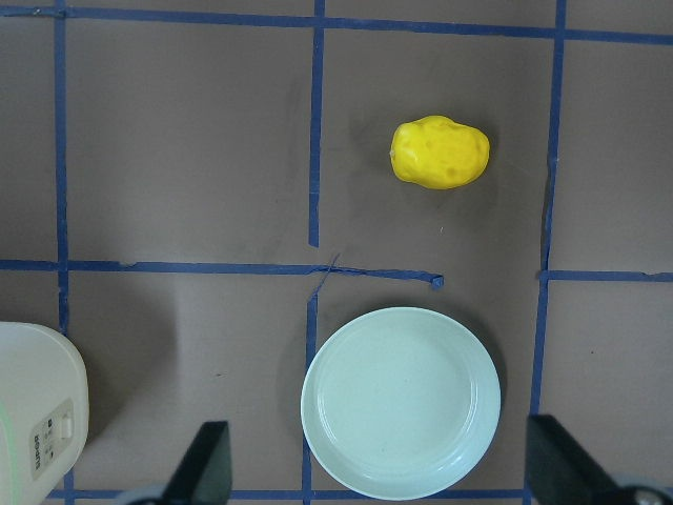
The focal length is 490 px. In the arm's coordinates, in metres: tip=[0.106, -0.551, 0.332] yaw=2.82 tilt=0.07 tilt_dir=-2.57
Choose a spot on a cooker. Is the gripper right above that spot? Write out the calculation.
Cooker: pixel (37, 410)
Spot straight below the gripper: (338, 296)
Gap right in the image ≈ -0.240 m
Gap up in the image ≈ -0.071 m
Image right, in the arm's axes = (cos(yaw), sin(yaw)) = (cos(2.82), sin(2.82)) = (-0.949, 0.316)
Image up, in the arm's axes = (-sin(yaw), cos(yaw)) = (-0.316, -0.949)
Move = gap right × image right + gap up × image up = -0.240 × (-0.949, 0.316) + (-0.071) × (-0.316, -0.949) = (0.250, -0.008) m
New position = tip + move = (0.106, -0.551) + (0.250, -0.008) = (0.356, -0.559) m
Length of the move = √(0.250² + (-0.008)²) = 0.250 m
Lined up (within 0.02 m)? 0.250 ≥ 0.02, so no
